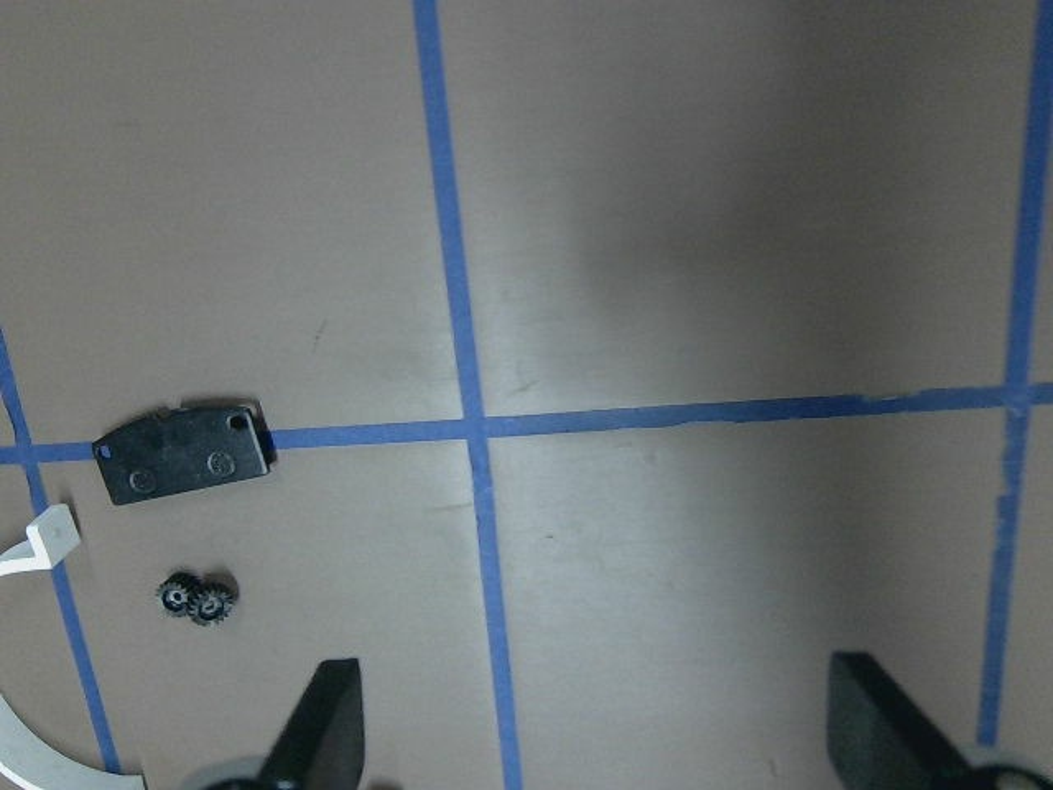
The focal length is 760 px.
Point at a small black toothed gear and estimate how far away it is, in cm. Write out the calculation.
Pixel: (176, 593)
Endpoints: (168, 614), (185, 573)
Apparent size = √((185 − 168)² + (614 − 573)²) = 44 px
True size ≈ 2.3 cm
Distance from the camera = focal length × true size ÷ apparent size = 760 × 2.3 ÷ 44 = 39.7 cm
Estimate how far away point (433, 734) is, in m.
0.415
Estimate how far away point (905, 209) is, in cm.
31.4
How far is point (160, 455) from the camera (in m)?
0.377
